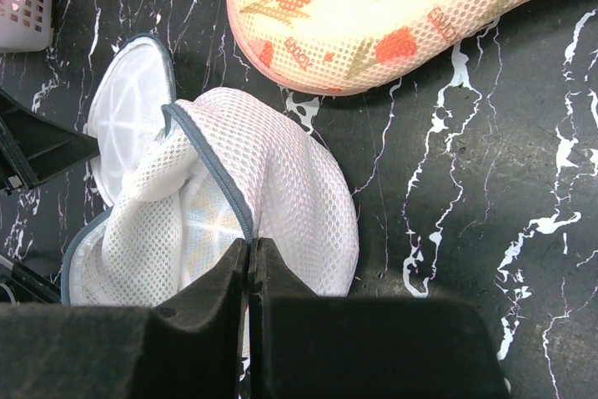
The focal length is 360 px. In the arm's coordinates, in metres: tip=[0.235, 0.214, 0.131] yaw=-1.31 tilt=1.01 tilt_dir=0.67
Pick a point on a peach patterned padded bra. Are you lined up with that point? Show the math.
Peach patterned padded bra: pixel (333, 47)
Going straight down, the gripper lands at: (295, 238)
Error right in the image ≈ 0.012 m
Error up in the image ≈ 0.104 m
Image right, in the arm's axes = (cos(yaw), sin(yaw)) = (cos(-1.31), sin(-1.31)) = (0.258, -0.966)
Image up, in the arm's axes = (-sin(yaw), cos(yaw)) = (0.966, 0.258)
Move = error right × image right + error up × image up = 0.012 × (0.258, -0.966) + 0.104 × (0.966, 0.258) = (0.104, 0.015) m
Target = tip + move = (0.235, 0.214) + (0.104, 0.015) = (0.339, 0.229) m
Distance to move = √(0.104² + 0.015²) = 0.105 m
Lined up (within 0.02 m)? 0.105 ≥ 0.02, so no
